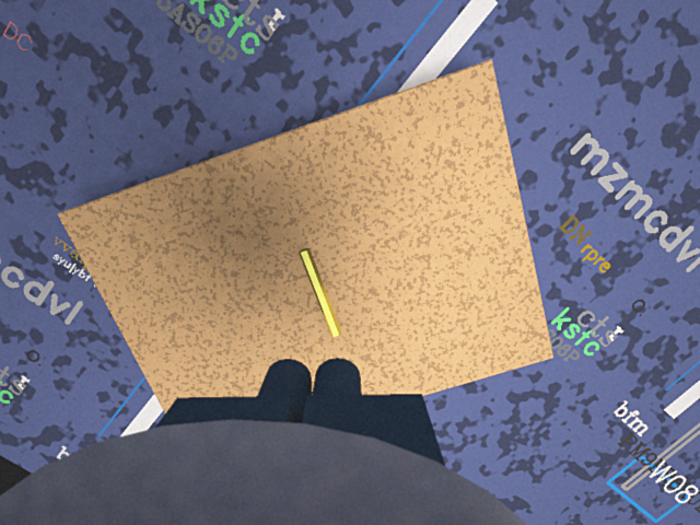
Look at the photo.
Query: closer to camera: the point at column 663, row 452 or the point at column 330, row 79?
Result: the point at column 330, row 79
Query: Q: distance between the box at column 372, row 234 and the point at column 353, row 233, in millimetres? Roughly is fine. Don't use digits.
Result: eight millimetres
Query: Is the point at column 552, row 225 nearer to the point the photo was taken from than the point at column 431, row 170?
Result: no
Query: What's the depth to the box at column 372, row 234, in millimetres? Roughly is fine. Don't use digits.
Result: one hundred fifty-two millimetres
Query: Where along the depth axis is the point at column 205, row 317, counting from the camera, in millimetres? Roughly is fine. Don't use digits.
Result: one hundred sixty-one millimetres
Query: please estimate depth for the point at column 353, row 233
I need it in millimetres. Roughly is fine. Don't use digits.
Result: one hundred fifty-two millimetres
